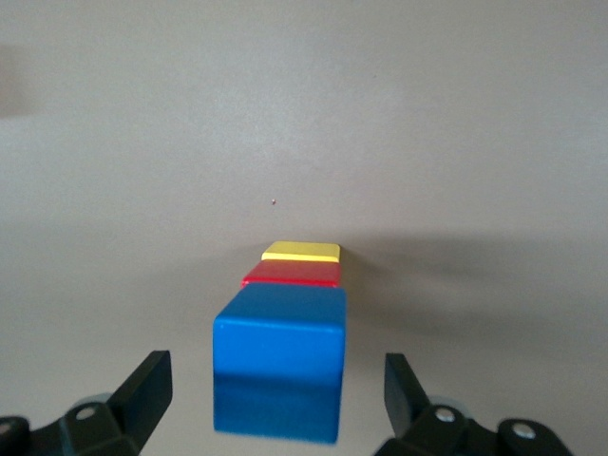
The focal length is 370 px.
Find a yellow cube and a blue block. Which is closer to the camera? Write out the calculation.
Yellow cube: pixel (301, 251), depth ≈ 24.8 cm
Blue block: pixel (277, 328), depth ≈ 12.9 cm
Depths: 12.9 < 24.8
Answer: blue block
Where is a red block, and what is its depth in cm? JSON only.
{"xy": [290, 275], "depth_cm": 17.8}
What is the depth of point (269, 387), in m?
0.13
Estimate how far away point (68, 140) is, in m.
0.28
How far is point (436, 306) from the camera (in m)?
0.28
